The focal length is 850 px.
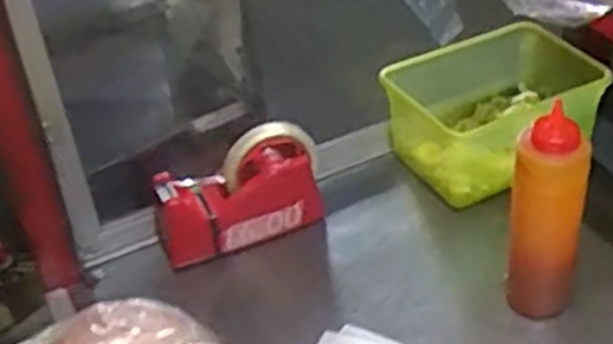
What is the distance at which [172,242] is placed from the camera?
0.85m

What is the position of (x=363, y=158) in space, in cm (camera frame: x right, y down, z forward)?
(6.6, -1.5, 98.3)

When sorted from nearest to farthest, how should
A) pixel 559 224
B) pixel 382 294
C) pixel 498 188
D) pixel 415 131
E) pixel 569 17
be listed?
pixel 569 17
pixel 559 224
pixel 382 294
pixel 498 188
pixel 415 131

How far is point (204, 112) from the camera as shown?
98.50 inches

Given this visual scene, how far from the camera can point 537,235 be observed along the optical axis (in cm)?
69.5

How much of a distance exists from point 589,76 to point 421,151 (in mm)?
198

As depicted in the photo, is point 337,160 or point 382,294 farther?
point 337,160

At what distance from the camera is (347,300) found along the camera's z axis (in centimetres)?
78.4

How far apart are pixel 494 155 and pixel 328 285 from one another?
0.23m

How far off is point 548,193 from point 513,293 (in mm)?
115

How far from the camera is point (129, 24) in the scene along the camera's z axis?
2106mm

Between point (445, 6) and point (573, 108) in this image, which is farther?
point (573, 108)

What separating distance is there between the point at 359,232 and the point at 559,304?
0.22 m

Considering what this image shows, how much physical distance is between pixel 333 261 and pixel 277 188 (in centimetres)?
9.0

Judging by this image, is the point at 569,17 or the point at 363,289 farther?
the point at 363,289

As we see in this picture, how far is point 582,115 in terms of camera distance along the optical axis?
0.89 m

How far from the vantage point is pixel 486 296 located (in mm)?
782

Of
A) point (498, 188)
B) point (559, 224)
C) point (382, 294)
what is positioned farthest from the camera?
point (498, 188)

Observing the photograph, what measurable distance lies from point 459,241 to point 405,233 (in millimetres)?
56

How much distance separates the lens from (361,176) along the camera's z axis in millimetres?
968

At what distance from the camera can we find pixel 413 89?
3.182ft

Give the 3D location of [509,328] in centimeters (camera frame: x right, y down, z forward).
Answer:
(18.1, 14.0, 74.9)

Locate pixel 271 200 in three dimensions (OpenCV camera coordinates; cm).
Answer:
(-3.4, 2.8, 84.4)
